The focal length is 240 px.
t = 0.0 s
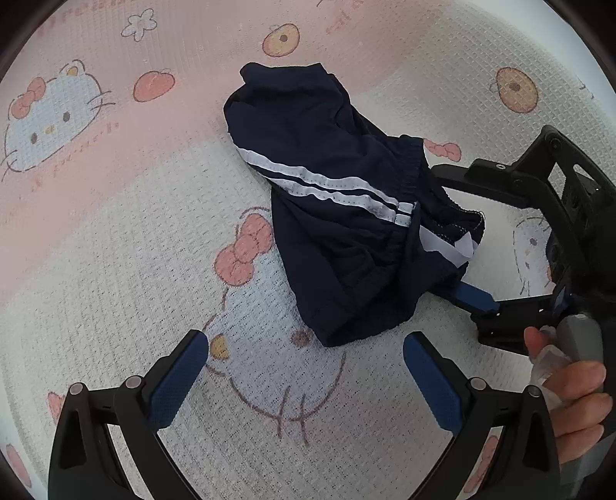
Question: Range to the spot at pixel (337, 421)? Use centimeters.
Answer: 11.7

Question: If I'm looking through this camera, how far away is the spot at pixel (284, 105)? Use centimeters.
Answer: 16.4

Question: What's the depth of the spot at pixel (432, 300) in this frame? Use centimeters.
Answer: 15.6

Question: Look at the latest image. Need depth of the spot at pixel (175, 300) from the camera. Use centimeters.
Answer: 12.3

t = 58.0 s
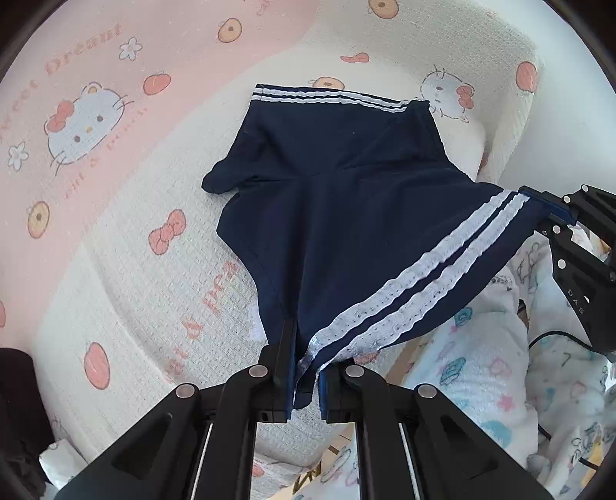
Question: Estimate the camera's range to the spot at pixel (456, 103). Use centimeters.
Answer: 28.7

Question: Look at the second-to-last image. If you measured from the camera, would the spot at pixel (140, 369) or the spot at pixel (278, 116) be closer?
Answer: spot at pixel (140, 369)

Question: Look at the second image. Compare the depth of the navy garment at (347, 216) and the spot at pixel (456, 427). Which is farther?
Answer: navy garment at (347, 216)

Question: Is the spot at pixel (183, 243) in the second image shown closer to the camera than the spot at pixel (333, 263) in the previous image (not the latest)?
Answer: No.

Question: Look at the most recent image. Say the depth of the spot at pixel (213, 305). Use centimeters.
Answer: 20.6

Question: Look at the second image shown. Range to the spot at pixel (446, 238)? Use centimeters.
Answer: 11.4

